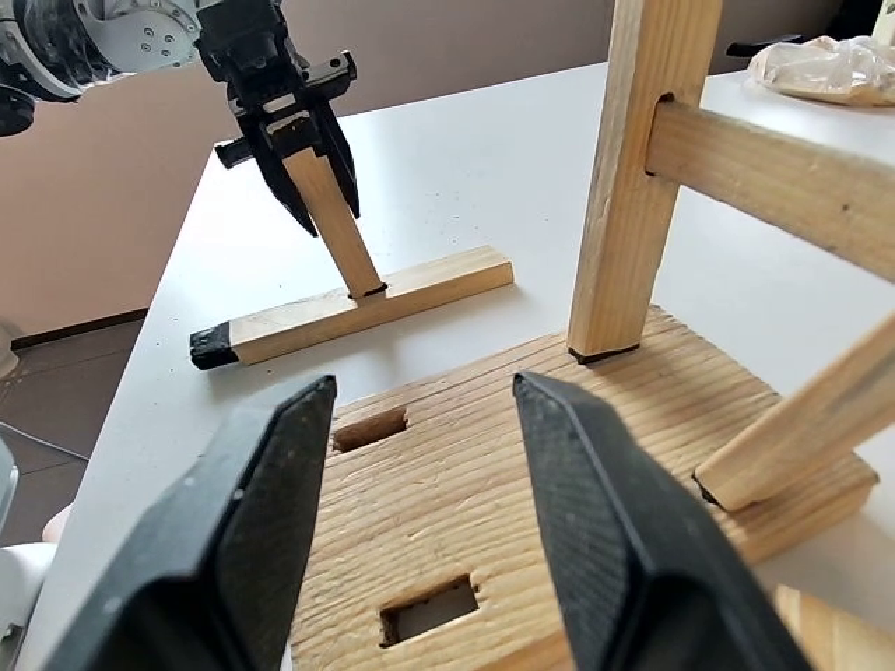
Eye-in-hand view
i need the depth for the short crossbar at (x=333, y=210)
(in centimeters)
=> 28.1 cm
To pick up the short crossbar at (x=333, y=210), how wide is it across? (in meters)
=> 0.025 m
